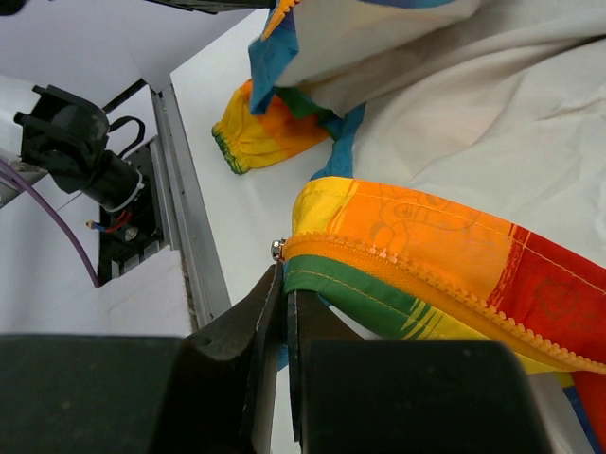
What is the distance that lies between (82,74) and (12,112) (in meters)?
0.361

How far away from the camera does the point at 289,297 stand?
0.105 meters

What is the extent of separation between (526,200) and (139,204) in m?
0.425

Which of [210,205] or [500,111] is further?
[210,205]

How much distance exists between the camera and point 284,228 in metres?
0.353

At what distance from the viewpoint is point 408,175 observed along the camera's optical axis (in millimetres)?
310

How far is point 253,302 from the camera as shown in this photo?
10.0cm

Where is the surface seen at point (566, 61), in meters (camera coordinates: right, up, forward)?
(0.207, 0.134, 0.288)

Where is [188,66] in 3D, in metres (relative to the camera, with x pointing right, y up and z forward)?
(-0.204, 0.296, 0.656)

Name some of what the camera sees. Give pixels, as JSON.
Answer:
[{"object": "small metal stop", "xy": [276, 250]}]

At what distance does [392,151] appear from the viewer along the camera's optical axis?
32.6 centimetres

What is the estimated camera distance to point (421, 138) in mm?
323

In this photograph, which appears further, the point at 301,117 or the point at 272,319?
the point at 301,117

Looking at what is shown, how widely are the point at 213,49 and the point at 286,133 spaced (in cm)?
36.1

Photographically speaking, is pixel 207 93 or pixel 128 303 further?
pixel 207 93

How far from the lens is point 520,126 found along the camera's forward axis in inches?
11.23

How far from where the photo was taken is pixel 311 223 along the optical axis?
0.134 m

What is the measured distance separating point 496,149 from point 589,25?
118 mm
